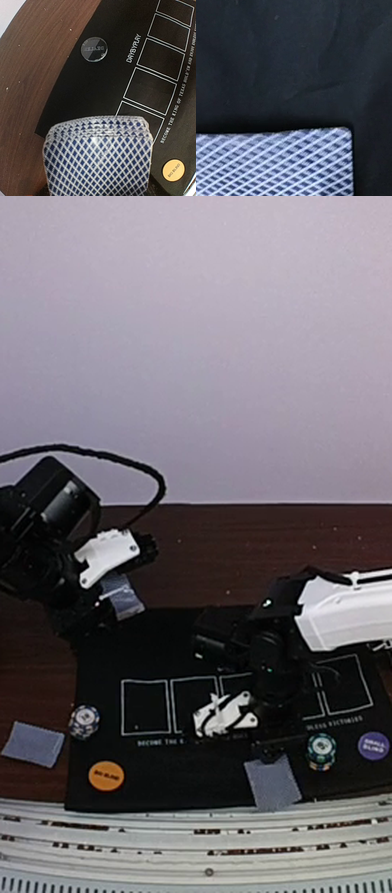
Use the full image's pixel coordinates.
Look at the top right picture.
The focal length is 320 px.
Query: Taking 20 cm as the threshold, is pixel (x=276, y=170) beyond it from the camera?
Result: No
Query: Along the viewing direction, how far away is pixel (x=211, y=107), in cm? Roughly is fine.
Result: 11 cm
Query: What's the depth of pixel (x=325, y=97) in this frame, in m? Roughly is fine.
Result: 0.10 m
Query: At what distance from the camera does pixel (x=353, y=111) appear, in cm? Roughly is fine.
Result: 10 cm
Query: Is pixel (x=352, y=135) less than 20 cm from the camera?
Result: Yes
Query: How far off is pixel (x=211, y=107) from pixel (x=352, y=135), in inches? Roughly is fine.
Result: 2 in
